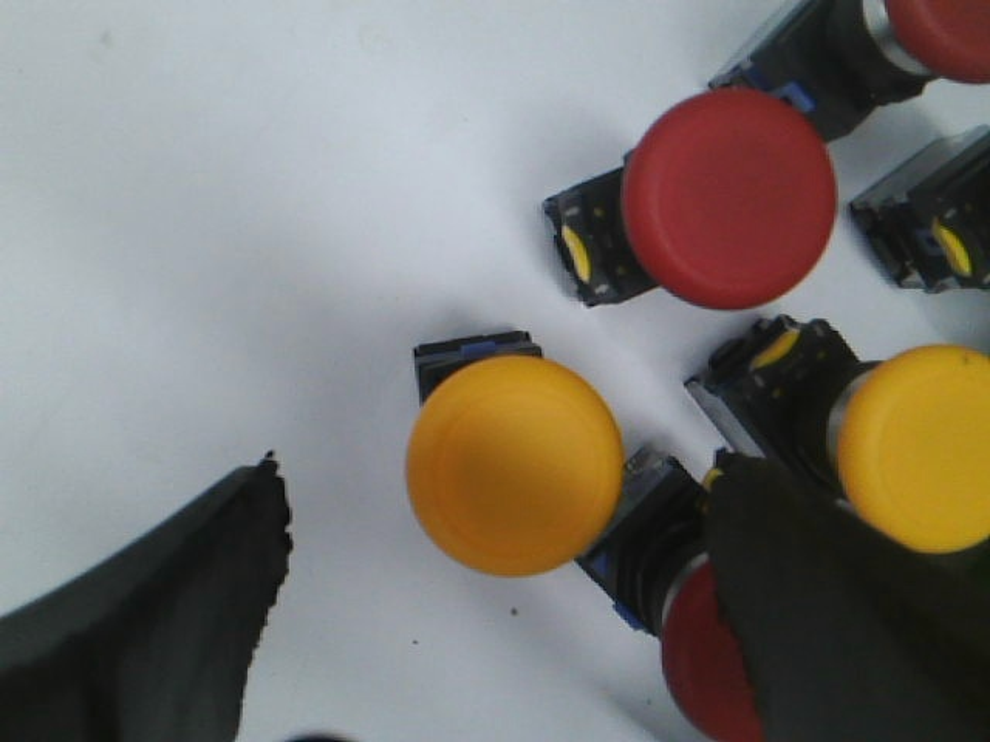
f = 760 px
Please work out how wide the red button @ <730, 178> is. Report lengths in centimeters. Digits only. 3.8
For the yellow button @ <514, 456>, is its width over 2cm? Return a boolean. true
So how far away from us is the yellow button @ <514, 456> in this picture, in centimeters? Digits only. 13.0
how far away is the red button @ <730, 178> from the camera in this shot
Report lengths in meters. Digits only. 0.133
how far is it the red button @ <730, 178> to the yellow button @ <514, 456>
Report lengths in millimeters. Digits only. 61
